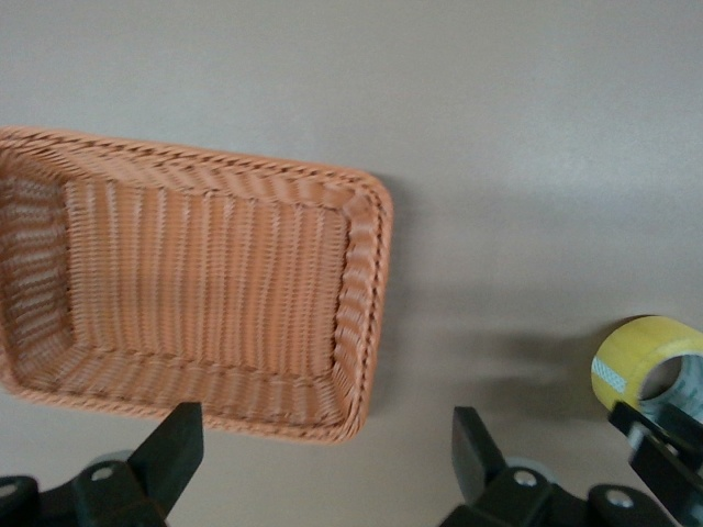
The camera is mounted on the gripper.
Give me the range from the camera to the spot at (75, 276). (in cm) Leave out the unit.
42.0
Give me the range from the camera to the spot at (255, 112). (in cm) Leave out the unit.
39.0
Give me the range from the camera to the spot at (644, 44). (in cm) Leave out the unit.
36.9
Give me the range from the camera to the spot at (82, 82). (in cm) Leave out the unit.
38.9
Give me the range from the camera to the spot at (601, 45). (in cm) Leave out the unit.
37.0
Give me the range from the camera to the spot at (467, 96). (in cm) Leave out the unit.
38.2
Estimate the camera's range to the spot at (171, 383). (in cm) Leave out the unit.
41.3
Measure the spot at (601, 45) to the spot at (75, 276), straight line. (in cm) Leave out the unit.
53.7
